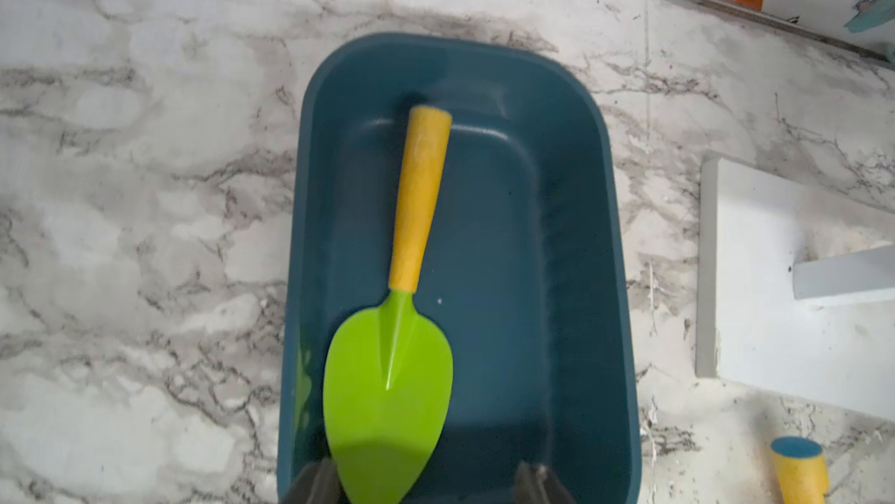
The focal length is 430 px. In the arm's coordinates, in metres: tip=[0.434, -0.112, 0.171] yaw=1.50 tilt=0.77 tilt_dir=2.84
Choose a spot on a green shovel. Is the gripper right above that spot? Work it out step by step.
Green shovel: pixel (388, 384)
Where the gripper would land: (366, 420)
Offset right in the picture ≈ 0.012 m
Offset up in the picture ≈ 0.017 m
Picture right, in the arm's axes = (cos(yaw), sin(yaw)) = (cos(1.50), sin(1.50)) = (0.071, 0.997)
Picture up, in the arm's axes = (-sin(yaw), cos(yaw)) = (-0.997, 0.071)
Move = offset right × picture right + offset up × picture up = 0.012 × (0.071, 0.997) + 0.017 × (-0.997, 0.071) = (-0.016, 0.013) m
New position = tip + move = (0.434, -0.112) + (-0.016, 0.013) = (0.418, -0.099) m
Length of the move = √((-0.016)² + 0.013²) = 0.021 m
Lined up (within 0.02 m)? 0.021 ≥ 0.02, so no
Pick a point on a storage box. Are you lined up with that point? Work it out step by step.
Storage box: pixel (536, 285)
Where the gripper would land: (366, 420)
Offset right in the picture ≈ 0.107 m
Offset up in the picture ≈ 0.074 m
Picture right, in the arm's axes = (cos(yaw), sin(yaw)) = (cos(1.50), sin(1.50)) = (0.071, 0.997)
Picture up, in the arm's axes = (-sin(yaw), cos(yaw)) = (-0.997, 0.071)
Move = offset right × picture right + offset up × picture up = 0.107 × (0.071, 0.997) + 0.074 × (-0.997, 0.071) = (-0.066, 0.112) m
New position = tip + move = (0.434, -0.112) + (-0.066, 0.112) = (0.368, 0.000) m
Length of the move = √((-0.066)² + 0.112²) = 0.130 m
Lined up (within 0.02 m)? 0.130 ≥ 0.02, so no
